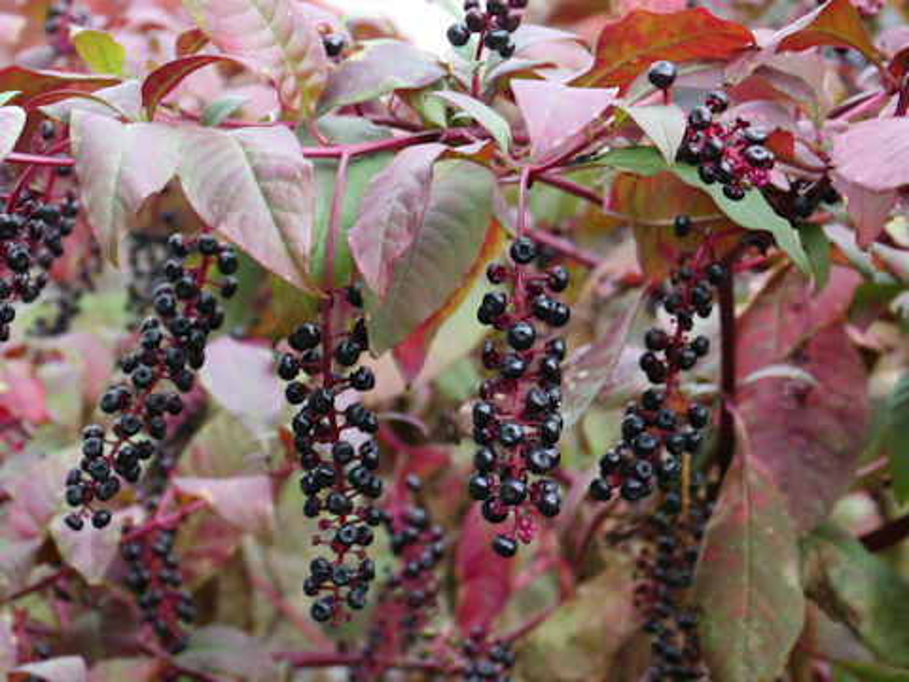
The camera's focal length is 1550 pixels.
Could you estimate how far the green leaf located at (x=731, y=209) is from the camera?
Approximately 20.2 inches
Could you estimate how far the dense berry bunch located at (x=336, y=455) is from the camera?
Approximately 19.0 inches
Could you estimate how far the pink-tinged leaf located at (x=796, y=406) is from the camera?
Approximately 27.5 inches
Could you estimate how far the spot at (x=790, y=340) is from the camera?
Approximately 28.7 inches
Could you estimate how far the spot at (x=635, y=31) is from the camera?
Approximately 20.9 inches
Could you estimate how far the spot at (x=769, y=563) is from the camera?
Approximately 25.0 inches
